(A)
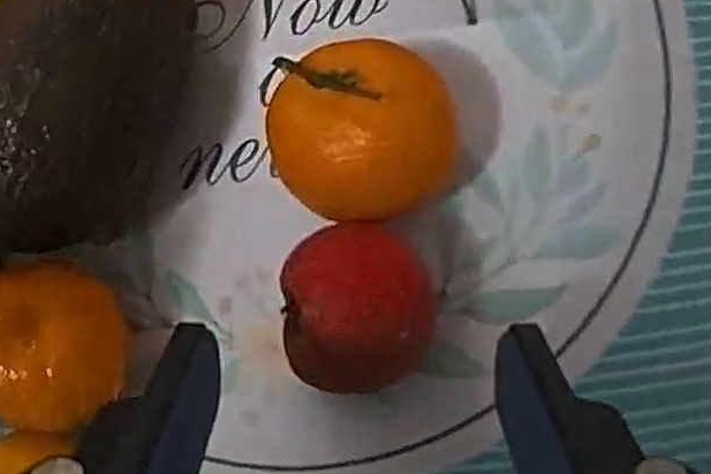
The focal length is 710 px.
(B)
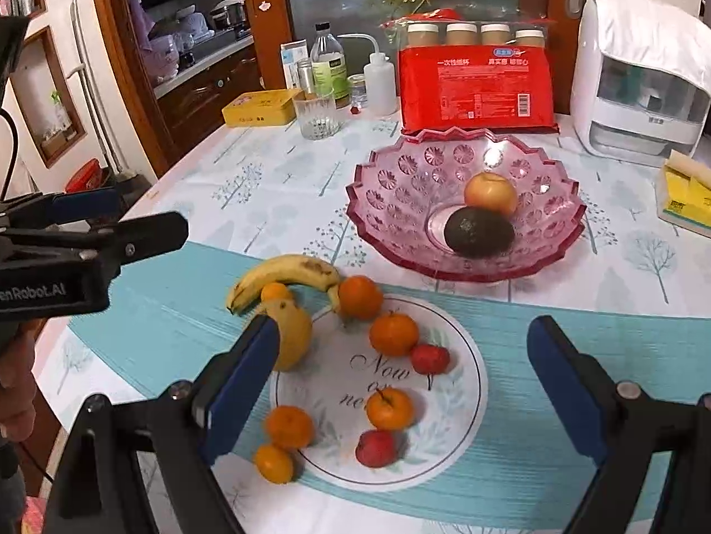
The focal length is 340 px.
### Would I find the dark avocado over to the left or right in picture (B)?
right

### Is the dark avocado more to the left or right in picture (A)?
left

